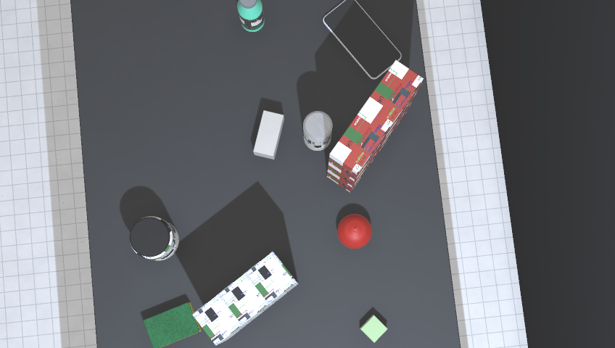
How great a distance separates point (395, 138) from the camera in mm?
1804

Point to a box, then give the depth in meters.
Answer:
[268,135], 1.759 meters

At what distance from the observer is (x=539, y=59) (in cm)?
199.8

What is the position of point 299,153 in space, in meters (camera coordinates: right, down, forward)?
(-0.015, -0.040, 1.801)

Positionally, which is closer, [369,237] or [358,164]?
[358,164]

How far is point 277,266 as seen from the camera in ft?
5.07

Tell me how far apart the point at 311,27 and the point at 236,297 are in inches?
23.21

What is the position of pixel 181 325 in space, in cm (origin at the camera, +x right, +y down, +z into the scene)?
(-23.3, 28.0, 172.3)

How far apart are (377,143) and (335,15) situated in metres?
0.42

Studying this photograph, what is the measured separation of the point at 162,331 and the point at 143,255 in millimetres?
159

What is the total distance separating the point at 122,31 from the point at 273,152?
0.39 m

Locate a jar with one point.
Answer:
(154, 238)

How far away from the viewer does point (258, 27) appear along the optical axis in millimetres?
1817

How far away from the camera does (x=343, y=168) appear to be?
1.56m

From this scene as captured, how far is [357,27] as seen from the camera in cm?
182.5

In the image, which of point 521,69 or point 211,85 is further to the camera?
point 521,69

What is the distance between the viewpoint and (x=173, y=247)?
172.8 cm

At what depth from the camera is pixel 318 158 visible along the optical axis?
1799 mm

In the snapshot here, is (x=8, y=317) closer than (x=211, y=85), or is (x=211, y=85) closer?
(x=211, y=85)
